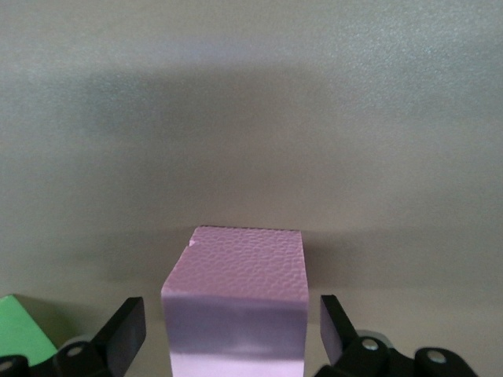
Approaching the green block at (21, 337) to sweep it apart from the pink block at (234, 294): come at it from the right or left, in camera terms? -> right
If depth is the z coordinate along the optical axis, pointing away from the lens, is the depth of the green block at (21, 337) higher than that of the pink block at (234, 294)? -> yes
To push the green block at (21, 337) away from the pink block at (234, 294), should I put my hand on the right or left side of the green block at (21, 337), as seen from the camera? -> right
